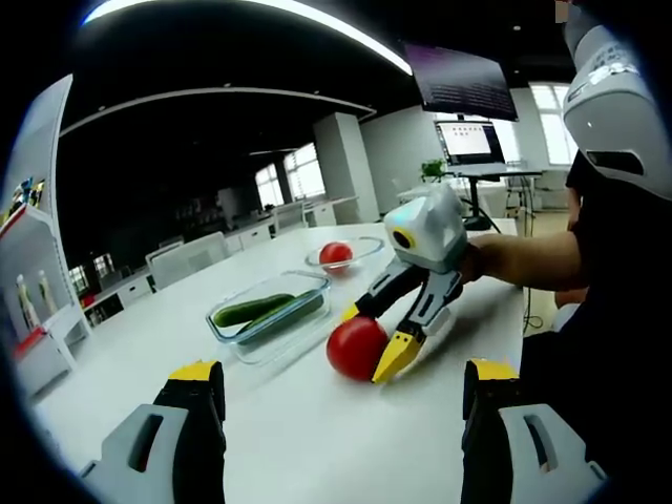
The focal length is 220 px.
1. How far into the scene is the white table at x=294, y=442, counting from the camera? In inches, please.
5.6 inches
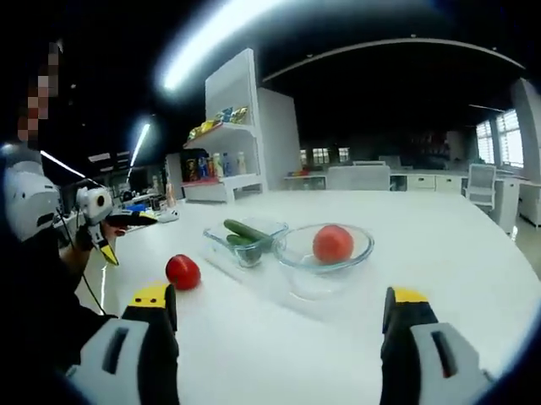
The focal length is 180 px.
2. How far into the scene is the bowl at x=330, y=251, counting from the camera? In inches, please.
11.2 inches
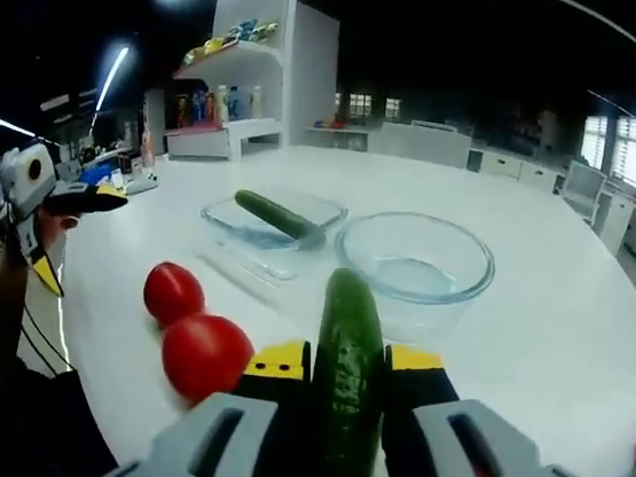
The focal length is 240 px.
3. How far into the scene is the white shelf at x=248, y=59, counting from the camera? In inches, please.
36.1 inches
